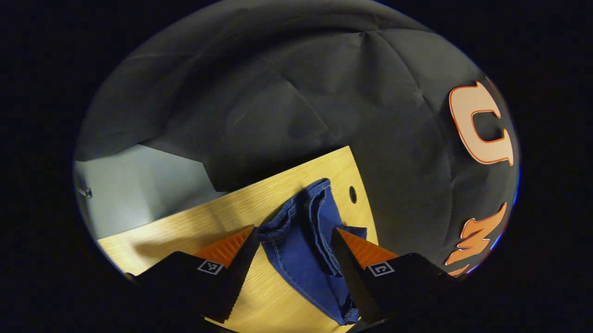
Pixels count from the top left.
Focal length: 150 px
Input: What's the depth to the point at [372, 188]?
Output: Approximately 51.5 centimetres
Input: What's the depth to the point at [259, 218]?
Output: Approximately 16.9 centimetres
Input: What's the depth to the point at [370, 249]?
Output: Approximately 9.3 centimetres
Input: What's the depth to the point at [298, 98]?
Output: Approximately 42.4 centimetres
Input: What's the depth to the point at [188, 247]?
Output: Approximately 9.3 centimetres
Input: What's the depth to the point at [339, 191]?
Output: Approximately 35.8 centimetres
